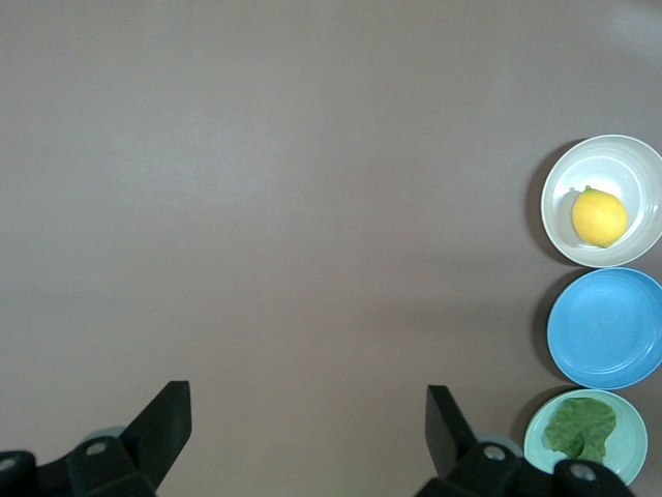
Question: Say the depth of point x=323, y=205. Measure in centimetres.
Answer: 62.5 cm

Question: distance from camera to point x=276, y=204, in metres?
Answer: 0.625 m

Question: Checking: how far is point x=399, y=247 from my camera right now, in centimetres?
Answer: 63.3 cm

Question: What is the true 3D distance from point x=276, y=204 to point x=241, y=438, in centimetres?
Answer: 39.8 cm

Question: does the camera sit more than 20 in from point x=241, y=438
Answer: Yes

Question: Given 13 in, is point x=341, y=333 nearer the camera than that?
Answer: No

